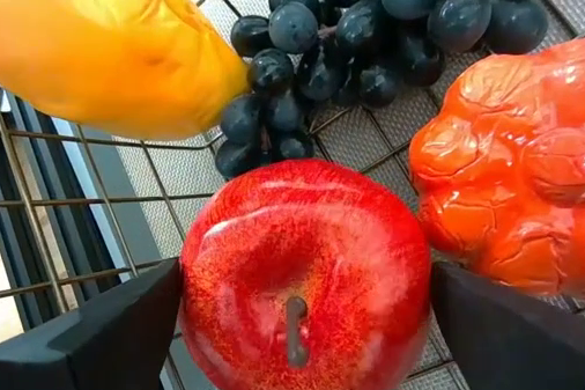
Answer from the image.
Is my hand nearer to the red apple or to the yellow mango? the red apple
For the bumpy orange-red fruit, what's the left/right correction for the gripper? right 6.3 cm
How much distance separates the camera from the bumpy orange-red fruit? 10.2 cm
